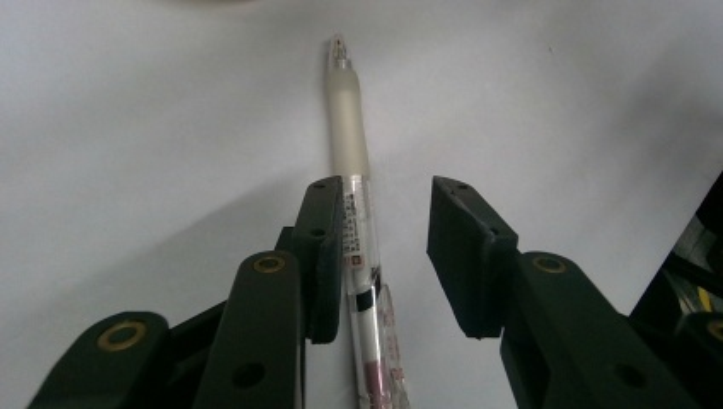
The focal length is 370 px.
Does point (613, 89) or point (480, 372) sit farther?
point (613, 89)

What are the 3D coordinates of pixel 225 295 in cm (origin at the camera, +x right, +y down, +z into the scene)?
(-3.9, 2.7, 10.8)

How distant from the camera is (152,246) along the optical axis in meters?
0.104

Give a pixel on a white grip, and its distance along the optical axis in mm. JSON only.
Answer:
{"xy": [348, 128], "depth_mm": 124}

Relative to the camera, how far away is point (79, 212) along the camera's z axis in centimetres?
9.8

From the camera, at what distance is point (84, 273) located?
9.6 centimetres

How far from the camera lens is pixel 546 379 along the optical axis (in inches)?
2.49

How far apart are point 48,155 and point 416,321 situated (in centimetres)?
12.1

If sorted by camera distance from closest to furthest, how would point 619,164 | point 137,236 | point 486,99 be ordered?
point 137,236 → point 486,99 → point 619,164

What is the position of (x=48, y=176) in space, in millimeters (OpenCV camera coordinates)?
(-83, -7, 98)

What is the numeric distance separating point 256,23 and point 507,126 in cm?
11.1

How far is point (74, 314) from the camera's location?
0.094m

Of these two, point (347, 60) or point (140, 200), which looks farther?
point (347, 60)

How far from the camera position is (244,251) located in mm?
112

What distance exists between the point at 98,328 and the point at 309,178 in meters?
0.078

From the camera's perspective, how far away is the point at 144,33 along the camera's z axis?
0.373 ft

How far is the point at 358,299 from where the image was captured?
0.337 ft

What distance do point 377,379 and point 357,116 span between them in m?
0.086
